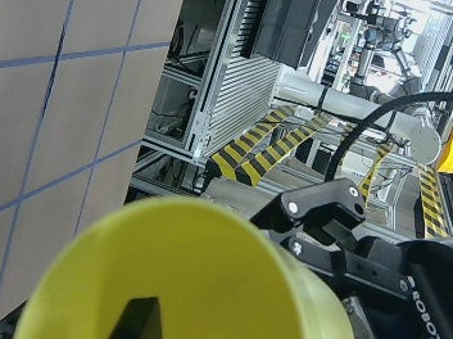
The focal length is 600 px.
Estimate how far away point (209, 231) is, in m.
0.152
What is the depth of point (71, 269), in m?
0.154
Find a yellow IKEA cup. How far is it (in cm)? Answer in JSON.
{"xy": [254, 328], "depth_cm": 15.3}
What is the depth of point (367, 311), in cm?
25.0
